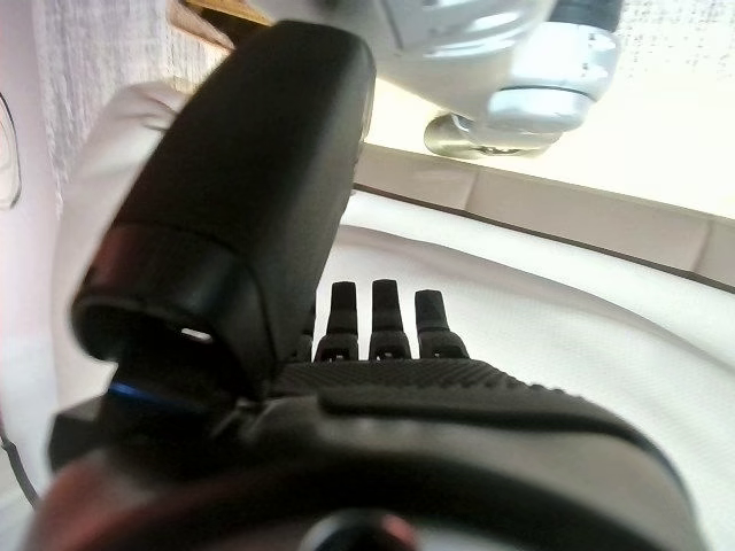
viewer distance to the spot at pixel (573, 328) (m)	0.336
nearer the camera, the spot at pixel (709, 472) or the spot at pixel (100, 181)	spot at pixel (709, 472)
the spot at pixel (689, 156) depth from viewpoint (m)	0.466
